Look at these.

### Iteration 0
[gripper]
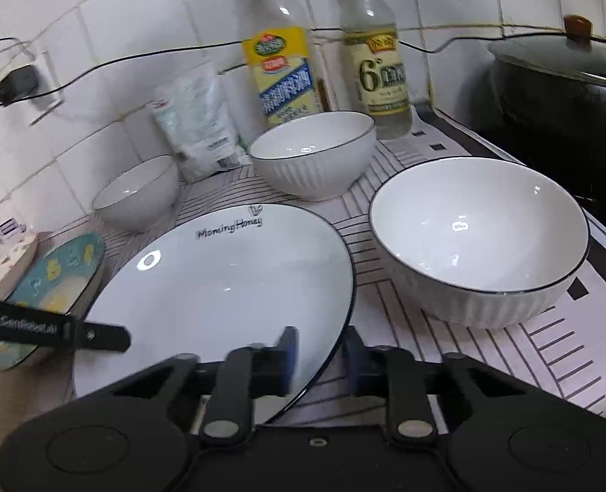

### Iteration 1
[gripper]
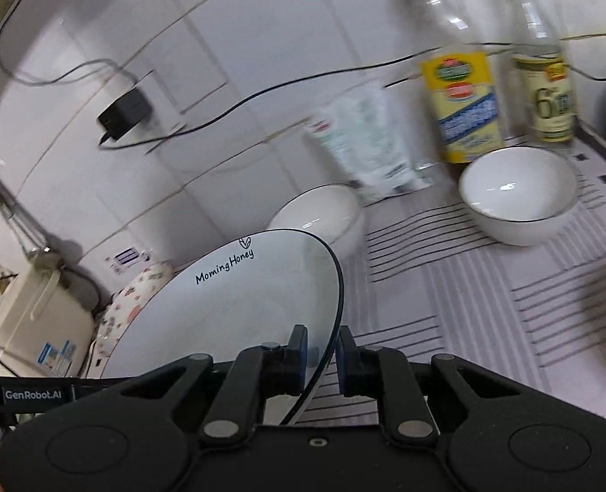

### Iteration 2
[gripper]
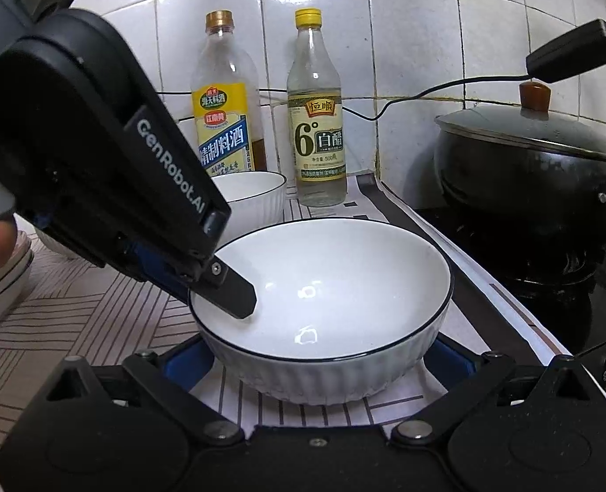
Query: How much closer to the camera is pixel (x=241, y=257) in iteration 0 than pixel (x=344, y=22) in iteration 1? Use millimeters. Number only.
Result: 53
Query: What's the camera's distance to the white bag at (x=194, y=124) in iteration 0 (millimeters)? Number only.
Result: 386
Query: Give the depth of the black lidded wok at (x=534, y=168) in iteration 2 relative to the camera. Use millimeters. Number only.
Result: 236
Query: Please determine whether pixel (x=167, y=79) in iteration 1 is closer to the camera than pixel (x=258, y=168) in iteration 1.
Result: Yes
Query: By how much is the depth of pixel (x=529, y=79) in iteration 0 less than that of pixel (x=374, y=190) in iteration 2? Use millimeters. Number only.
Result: 196
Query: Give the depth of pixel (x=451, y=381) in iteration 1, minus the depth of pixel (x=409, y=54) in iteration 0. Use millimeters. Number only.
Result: -337
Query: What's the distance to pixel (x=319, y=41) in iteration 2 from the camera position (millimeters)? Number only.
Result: 339
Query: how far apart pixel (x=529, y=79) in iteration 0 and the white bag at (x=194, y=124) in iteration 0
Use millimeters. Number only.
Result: 395
